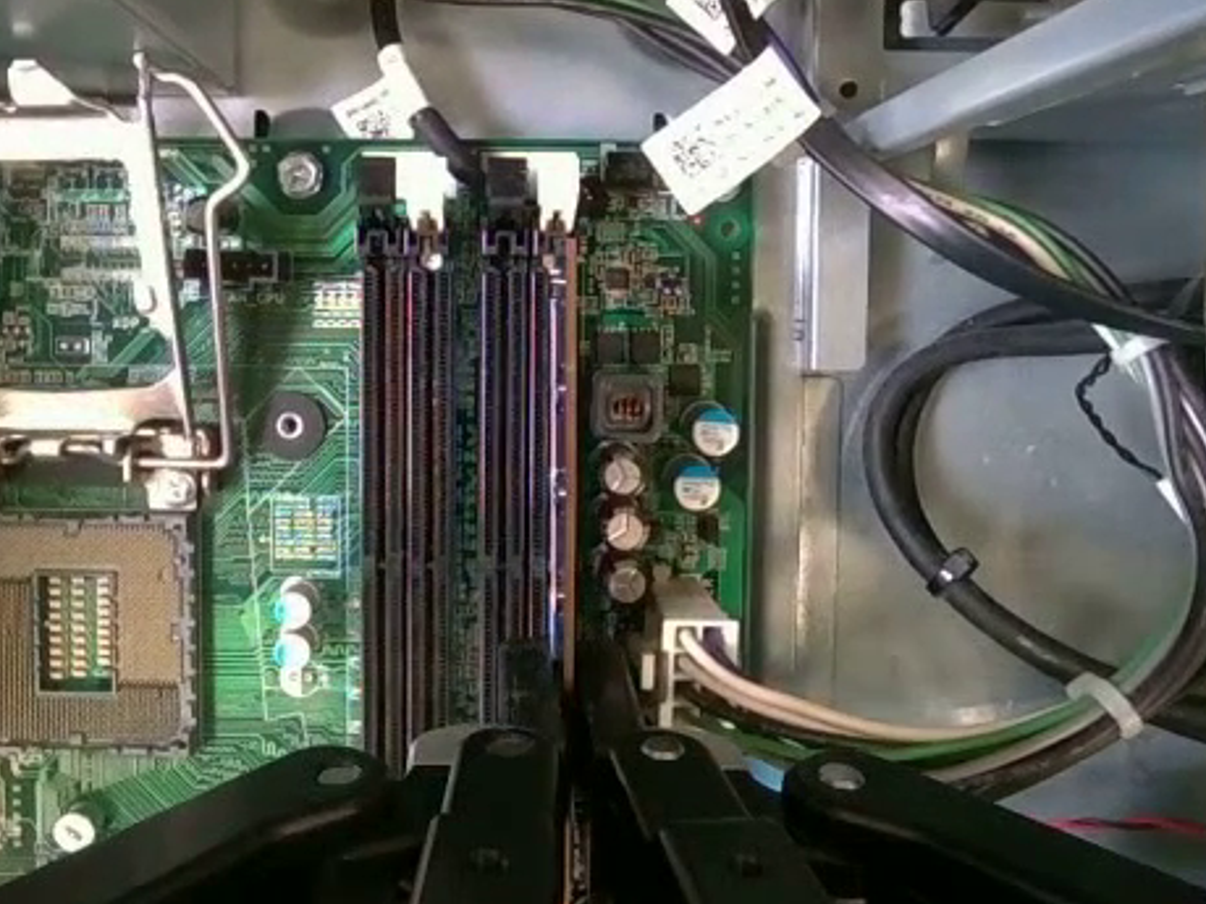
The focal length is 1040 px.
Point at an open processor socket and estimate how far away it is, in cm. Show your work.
Pixel: (58, 630)
Opposite edges: (78, 520), (78, 745)
Apparent size = 745 - 520 = 225 px
Actual size ≈ 4.1 cm
Depth = focal length × actual size / apparent size = 1040 × 4.1 / 225 = 19.0 cm
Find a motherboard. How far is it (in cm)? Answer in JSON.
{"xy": [284, 501], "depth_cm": 18.2}
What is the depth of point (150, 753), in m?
0.18
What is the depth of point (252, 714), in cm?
18.4
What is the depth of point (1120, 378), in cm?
18.2
